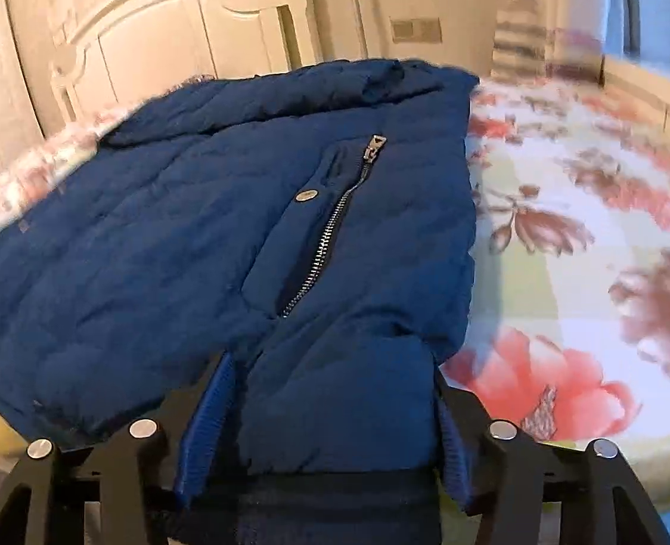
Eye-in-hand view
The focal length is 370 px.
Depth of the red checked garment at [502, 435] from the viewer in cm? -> Not in the image.
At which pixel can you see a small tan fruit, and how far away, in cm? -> No small tan fruit visible.
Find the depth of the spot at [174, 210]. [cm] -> 21.8
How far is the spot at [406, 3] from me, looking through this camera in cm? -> 100.3
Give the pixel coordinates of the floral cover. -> [613, 262]
